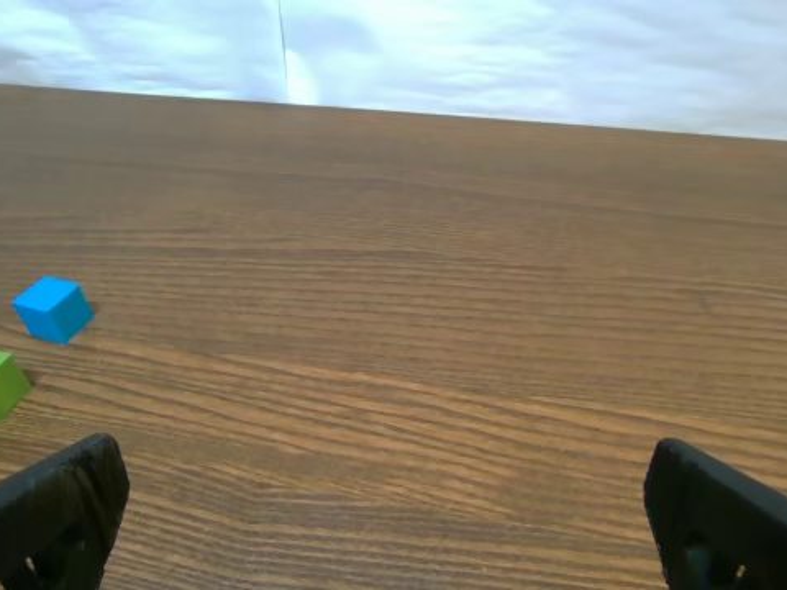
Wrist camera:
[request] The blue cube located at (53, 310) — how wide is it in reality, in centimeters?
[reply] About 3.7 centimeters.
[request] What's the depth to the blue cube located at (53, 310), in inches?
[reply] About 11.9 inches.
